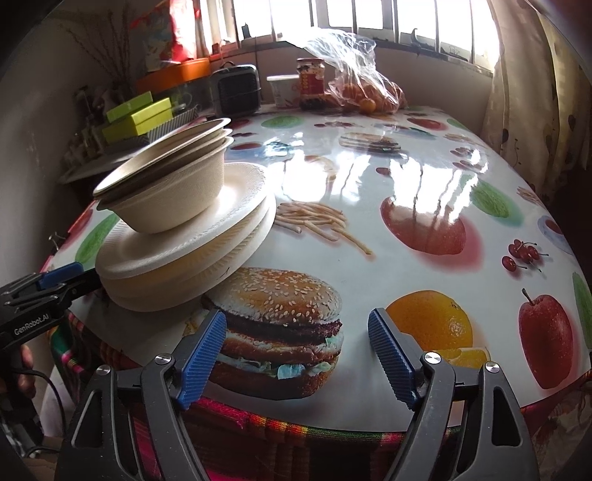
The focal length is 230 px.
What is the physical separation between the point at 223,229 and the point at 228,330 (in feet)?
0.193

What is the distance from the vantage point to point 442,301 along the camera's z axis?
0.122 meters

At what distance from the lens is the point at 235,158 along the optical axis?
0.946 ft

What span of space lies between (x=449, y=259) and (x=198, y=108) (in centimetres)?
89.4

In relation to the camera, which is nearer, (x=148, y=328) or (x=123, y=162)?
(x=148, y=328)

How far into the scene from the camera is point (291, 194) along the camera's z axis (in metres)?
0.213

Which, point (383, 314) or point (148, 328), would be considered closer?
point (383, 314)

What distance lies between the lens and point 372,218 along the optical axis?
182 millimetres

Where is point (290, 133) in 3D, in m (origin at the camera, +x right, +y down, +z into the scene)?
(-0.008, -0.195, 0.341)

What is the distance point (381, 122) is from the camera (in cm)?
38.1

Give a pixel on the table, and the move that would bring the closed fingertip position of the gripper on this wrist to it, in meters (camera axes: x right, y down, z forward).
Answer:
(425, 177), offset (0.150, -0.122, 0.095)

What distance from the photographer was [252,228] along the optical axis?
144mm

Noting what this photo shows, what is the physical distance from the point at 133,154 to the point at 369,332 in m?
0.652

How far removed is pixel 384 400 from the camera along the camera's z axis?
0.294 feet

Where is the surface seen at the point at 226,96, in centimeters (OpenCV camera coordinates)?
(-15.7, -35.4, 41.3)

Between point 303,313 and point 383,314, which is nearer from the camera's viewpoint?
point 383,314

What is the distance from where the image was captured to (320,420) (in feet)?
0.287

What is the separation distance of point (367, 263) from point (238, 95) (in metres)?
0.494
